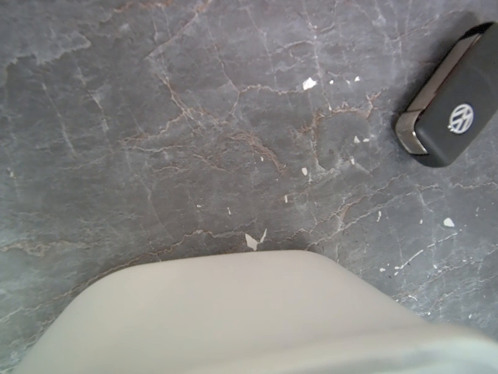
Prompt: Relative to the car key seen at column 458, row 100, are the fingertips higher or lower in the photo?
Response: lower

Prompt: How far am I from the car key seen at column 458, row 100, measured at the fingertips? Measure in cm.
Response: 13.3 centimetres

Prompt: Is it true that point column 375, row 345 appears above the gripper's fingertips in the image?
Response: no

